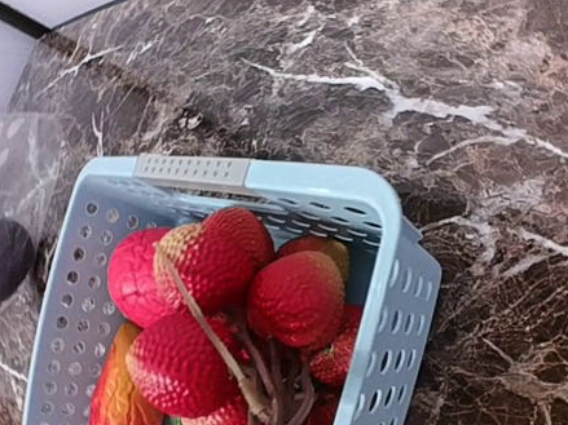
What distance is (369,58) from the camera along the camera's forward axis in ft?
0.841

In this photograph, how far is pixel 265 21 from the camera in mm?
325

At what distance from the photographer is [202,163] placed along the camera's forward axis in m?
0.184

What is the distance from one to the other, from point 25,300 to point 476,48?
51.0 centimetres

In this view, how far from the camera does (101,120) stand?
443 millimetres

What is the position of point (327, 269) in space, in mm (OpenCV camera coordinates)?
(16, 21, 160)

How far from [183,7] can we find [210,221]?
33.3 cm

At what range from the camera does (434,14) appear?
0.777 feet

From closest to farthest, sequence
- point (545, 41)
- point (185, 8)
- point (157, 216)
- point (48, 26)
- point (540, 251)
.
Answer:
point (540, 251), point (545, 41), point (157, 216), point (185, 8), point (48, 26)

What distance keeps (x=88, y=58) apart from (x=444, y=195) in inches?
20.17

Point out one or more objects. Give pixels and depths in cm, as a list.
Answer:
- red berries [290,300]: 15.0 cm

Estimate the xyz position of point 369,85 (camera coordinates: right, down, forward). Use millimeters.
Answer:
(50, -75, 250)

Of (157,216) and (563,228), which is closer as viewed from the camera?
(563,228)

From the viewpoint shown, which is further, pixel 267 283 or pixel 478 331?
pixel 478 331

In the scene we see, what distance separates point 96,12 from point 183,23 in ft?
0.926

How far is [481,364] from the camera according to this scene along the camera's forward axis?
17.2 centimetres

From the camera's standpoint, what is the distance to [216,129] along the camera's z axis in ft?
1.047

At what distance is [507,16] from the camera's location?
0.683 ft
